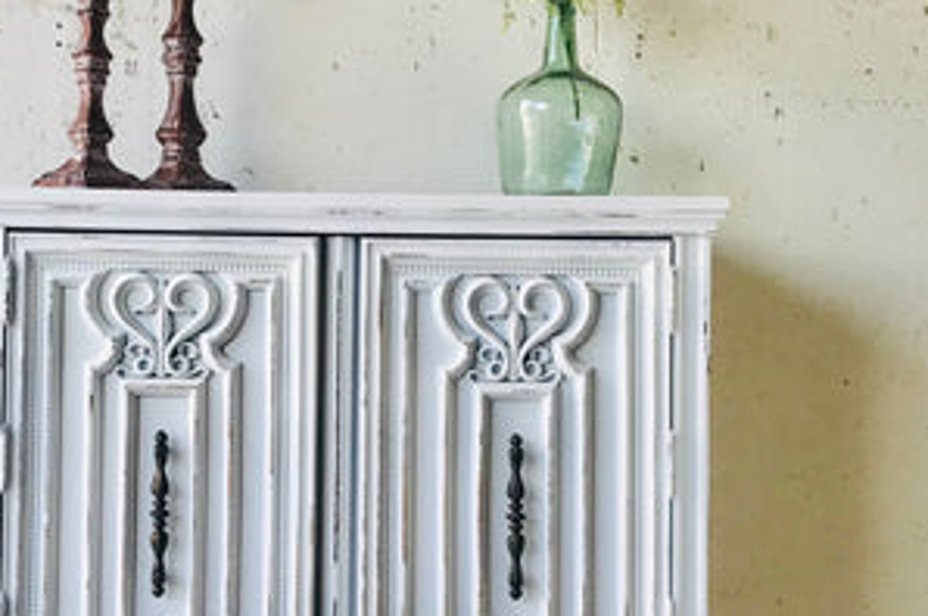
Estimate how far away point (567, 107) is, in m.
2.600
